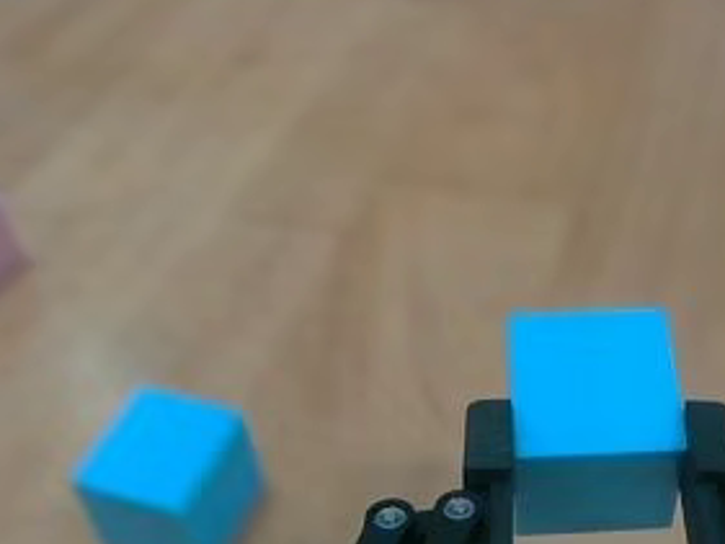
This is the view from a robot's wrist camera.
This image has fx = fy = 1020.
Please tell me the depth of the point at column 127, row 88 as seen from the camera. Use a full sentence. The estimated depth of the point at column 127, row 88 from the camera is 446mm.
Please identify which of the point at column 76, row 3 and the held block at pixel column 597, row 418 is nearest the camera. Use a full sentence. The nearer to the camera, of the point at column 76, row 3 and the held block at pixel column 597, row 418, is the held block at pixel column 597, row 418.
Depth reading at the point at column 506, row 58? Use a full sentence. Relative to the camera, the point at column 506, row 58 sits at a depth of 432mm.
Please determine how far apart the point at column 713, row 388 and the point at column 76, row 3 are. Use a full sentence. A string stretched from the point at column 713, row 388 to the point at column 76, row 3 would measure 363mm.
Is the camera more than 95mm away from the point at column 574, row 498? Yes.
